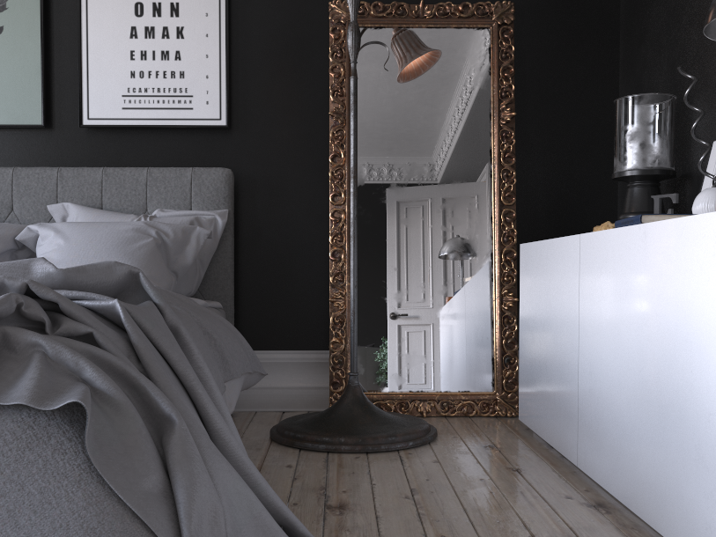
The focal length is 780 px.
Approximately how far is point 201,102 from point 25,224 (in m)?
1.11

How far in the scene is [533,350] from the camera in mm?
3450

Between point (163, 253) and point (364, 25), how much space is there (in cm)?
163

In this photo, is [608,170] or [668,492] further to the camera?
[608,170]

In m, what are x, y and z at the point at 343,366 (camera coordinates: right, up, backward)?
(-0.07, -0.51, -4.02)

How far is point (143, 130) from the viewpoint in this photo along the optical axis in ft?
13.8

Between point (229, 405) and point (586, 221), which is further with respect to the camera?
point (586, 221)

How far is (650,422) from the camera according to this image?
2144 millimetres

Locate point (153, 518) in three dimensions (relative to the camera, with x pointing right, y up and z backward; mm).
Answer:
(-380, -464, -1429)

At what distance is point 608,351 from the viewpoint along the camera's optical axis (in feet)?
8.14

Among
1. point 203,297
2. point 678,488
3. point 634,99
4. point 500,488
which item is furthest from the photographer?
point 203,297

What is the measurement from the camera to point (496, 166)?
4137 millimetres

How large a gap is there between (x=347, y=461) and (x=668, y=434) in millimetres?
1378

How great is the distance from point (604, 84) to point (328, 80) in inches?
58.7

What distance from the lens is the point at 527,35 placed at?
14.0ft

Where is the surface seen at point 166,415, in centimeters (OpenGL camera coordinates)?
(-40, -31, -162)

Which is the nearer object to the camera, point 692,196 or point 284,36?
point 692,196

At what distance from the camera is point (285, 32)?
4240 millimetres

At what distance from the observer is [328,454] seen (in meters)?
3.18

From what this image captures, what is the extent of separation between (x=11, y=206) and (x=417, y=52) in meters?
2.27

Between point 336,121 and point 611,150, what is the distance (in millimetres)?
1498

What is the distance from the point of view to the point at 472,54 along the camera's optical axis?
4213mm

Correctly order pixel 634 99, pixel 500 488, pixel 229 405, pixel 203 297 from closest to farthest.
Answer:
1. pixel 500 488
2. pixel 229 405
3. pixel 634 99
4. pixel 203 297
